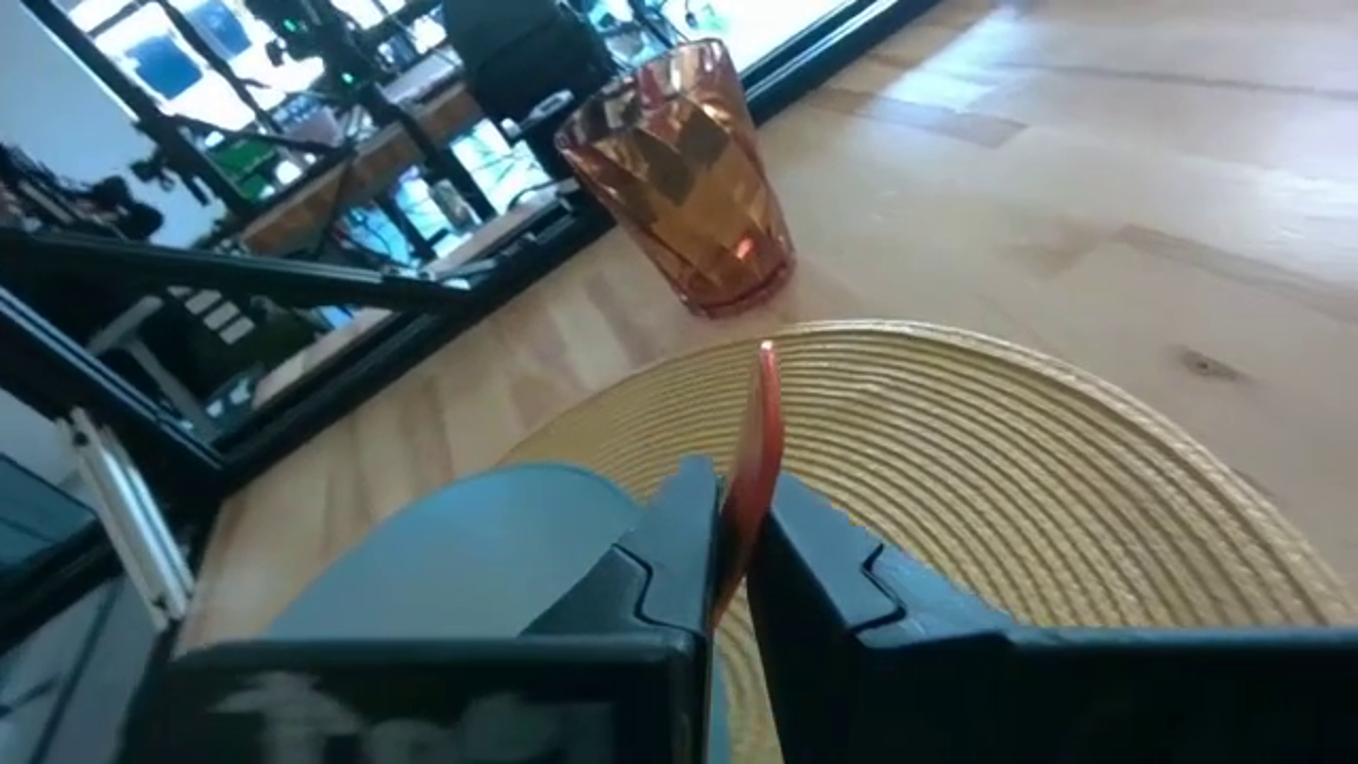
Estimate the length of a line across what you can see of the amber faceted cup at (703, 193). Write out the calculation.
Actual span: about 13.0 cm
Edges: (628, 78), (771, 296)
Span in pixels = sqrt((771 - 628)^2 + (296 - 78)^2) = 261 px
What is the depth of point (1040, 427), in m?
0.220
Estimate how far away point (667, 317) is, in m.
0.382
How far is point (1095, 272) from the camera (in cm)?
25.9
